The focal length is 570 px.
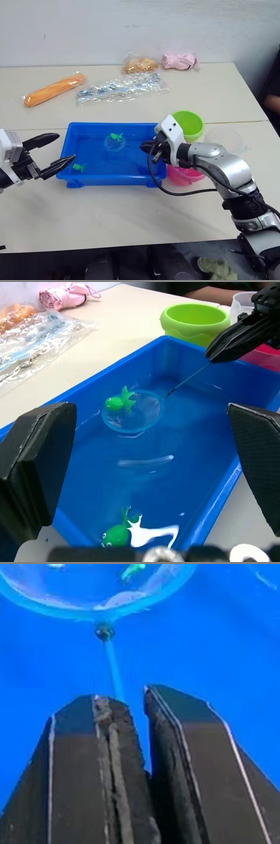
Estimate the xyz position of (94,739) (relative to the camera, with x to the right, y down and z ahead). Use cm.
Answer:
(-0.6, 0.4, 7.4)

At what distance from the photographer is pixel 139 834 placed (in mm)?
65

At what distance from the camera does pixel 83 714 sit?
0.261 feet

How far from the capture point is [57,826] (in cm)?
6.2

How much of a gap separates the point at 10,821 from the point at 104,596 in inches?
4.97

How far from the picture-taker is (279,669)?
199 mm

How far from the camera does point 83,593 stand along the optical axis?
7.17 inches

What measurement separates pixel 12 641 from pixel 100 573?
5.0cm

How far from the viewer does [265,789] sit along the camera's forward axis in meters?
0.068

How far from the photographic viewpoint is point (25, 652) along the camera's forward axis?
20.9 centimetres

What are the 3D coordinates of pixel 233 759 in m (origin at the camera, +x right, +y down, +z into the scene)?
(0.011, 0.007, 0.071)

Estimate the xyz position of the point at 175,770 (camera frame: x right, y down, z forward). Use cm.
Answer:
(0.4, 0.8, 7.1)

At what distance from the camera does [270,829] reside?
2.52 inches

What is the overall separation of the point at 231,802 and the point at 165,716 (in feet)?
0.060

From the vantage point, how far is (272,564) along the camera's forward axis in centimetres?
19.7
